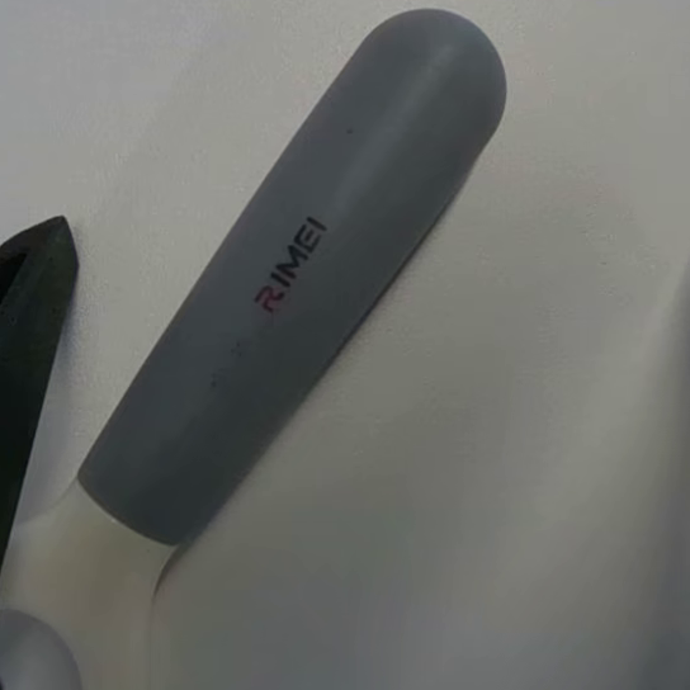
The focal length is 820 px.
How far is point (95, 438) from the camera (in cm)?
12.9
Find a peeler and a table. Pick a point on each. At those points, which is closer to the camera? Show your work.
Peeler: at (294, 289), depth: about 11.4 cm
Table: at (662, 9), depth: about 14.7 cm
Comparison: 11.4 < 14.7
Closer: peeler
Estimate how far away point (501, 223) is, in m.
0.139
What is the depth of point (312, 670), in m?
0.127
